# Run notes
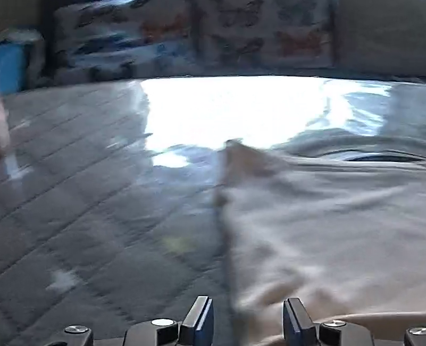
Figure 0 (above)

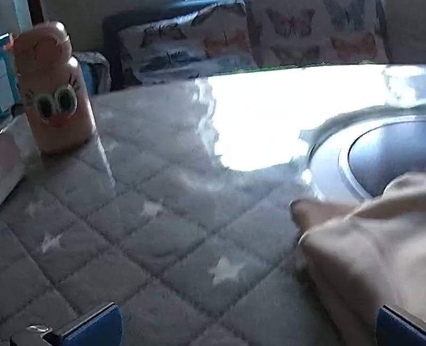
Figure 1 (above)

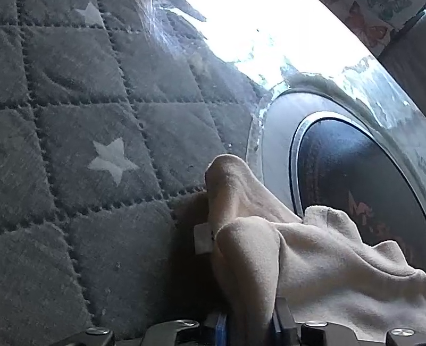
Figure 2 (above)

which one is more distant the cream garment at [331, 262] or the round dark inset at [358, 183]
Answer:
The round dark inset.
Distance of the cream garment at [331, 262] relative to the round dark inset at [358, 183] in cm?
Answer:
14.8 centimetres.
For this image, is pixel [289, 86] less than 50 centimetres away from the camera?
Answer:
Yes.
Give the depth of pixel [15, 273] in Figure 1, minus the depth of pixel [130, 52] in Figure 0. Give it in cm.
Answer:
-125.8 centimetres.
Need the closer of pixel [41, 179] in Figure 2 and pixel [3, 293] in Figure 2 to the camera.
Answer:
Pixel [3, 293] in Figure 2.
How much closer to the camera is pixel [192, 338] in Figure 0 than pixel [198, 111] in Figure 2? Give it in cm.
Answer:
12.6 centimetres.
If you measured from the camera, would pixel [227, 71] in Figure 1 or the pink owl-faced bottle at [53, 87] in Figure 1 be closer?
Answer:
The pink owl-faced bottle at [53, 87] in Figure 1.
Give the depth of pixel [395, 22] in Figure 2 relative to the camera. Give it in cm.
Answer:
158.4 centimetres.
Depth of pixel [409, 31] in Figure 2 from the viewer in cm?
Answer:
162.5 centimetres.
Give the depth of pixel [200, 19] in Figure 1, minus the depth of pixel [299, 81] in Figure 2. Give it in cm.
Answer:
138.5 centimetres.
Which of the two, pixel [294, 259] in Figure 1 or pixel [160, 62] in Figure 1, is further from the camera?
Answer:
Pixel [160, 62] in Figure 1.
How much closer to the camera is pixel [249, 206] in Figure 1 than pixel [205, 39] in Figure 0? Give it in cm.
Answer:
136.9 centimetres.
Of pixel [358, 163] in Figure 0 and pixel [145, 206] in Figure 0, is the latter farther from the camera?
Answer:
No.
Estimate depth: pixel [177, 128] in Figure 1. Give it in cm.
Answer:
46.1 centimetres.
